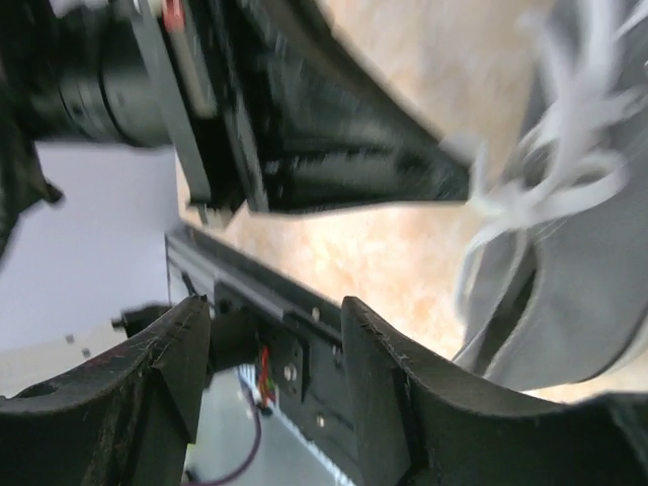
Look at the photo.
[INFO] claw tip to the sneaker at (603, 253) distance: 12.3 cm
